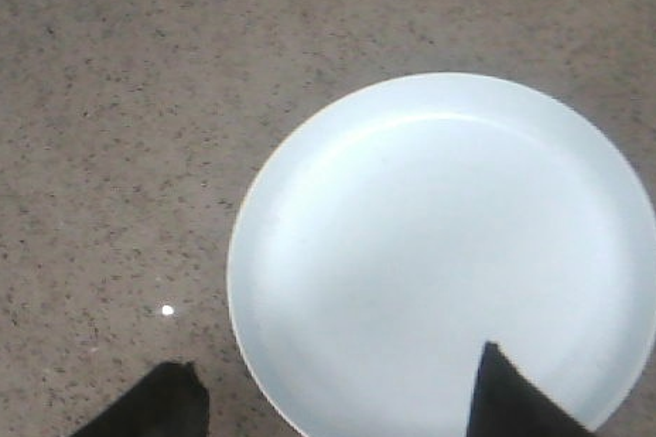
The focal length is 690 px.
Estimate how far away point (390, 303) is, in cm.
31.1
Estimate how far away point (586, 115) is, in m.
0.331
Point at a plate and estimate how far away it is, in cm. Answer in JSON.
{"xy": [441, 214], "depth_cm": 32.1}
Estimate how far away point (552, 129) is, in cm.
31.7
